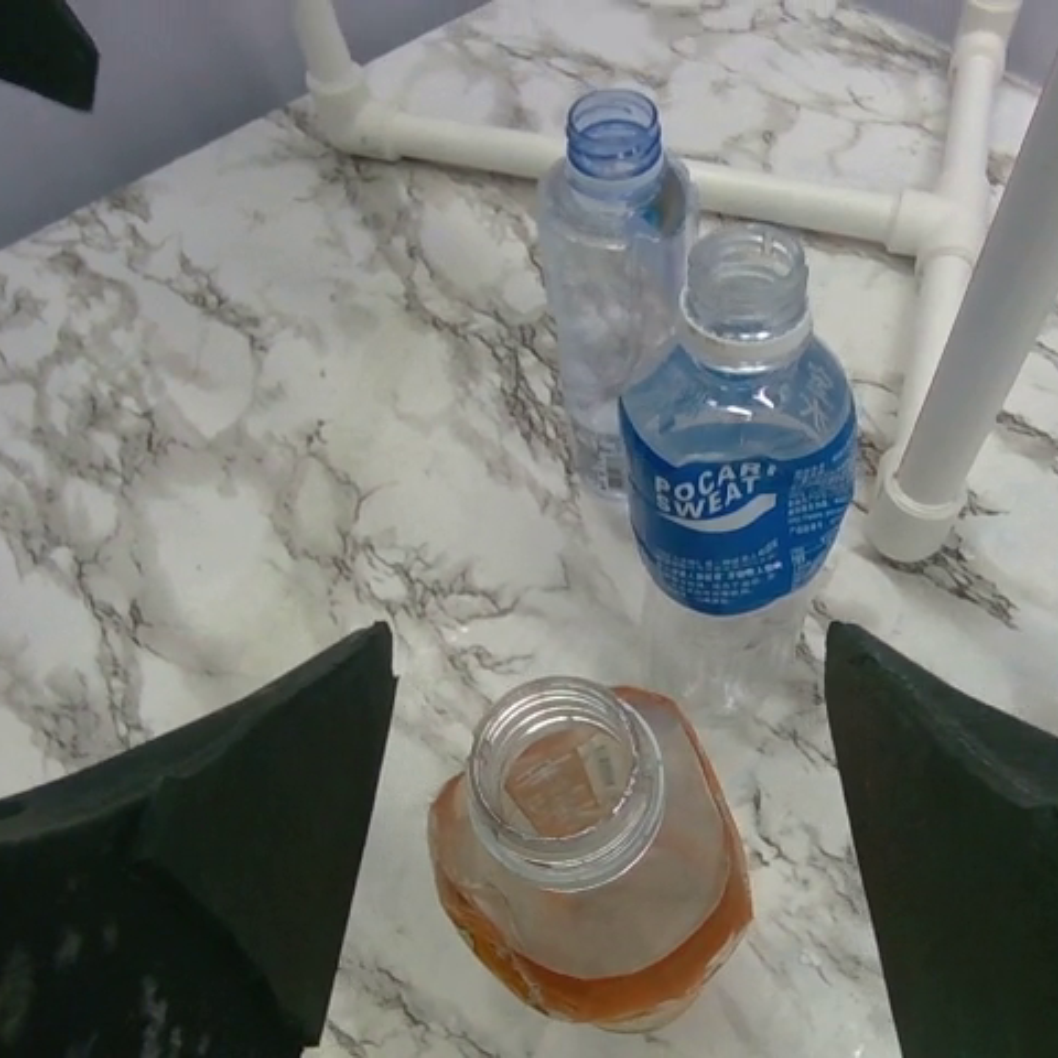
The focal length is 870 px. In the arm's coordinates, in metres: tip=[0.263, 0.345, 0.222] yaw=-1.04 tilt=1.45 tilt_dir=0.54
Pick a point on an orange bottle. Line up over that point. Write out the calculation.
Orange bottle: at (585, 843)
Where the gripper would land: (612, 701)
Gap right in the picture ≈ -0.001 m
Gap up in the picture ≈ -0.034 m
Picture right, in the arm's axes = (cos(yaw), sin(yaw)) = (cos(-1.04), sin(-1.04)) = (0.506, -0.862)
Picture up, in the arm's axes = (-sin(yaw), cos(yaw)) = (0.862, 0.506)
Move = gap right * picture right + gap up * picture up = -0.001 * (0.506, -0.862) + (-0.034) * (0.862, 0.506) = (-0.030, -0.016) m
Target = tip + move = (0.263, 0.345) + (-0.030, -0.016) = (0.233, 0.329) m
Distance to move = sqrt((-0.030)^2 + (-0.016)^2) = 0.034 m
Lined up before moving (within 0.02 m)? 0.034 >= 0.02, so no
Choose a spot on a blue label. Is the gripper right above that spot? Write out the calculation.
Blue label: at (732, 534)
Where the gripper would land: (612, 701)
Gap right in the picture ≈ 0.031 m
Gap up in the picture ≈ 0.064 m
Picture right, in the arm's axes = (cos(yaw), sin(yaw)) = (cos(-1.04), sin(-1.04)) = (0.506, -0.862)
Picture up, in the arm's axes = (-sin(yaw), cos(yaw)) = (0.862, 0.506)
Move = gap right * picture right + gap up * picture up = 0.031 * (0.506, -0.862) + 0.064 * (0.862, 0.506) = (0.071, 0.006) m
Target = tip + move = (0.263, 0.345) + (0.071, 0.006) = (0.334, 0.351) m
Distance to move = sqrt(0.071^2 + 0.006^2) = 0.071 m
Lined up (within 0.02 m)? 0.071 >= 0.02, so no
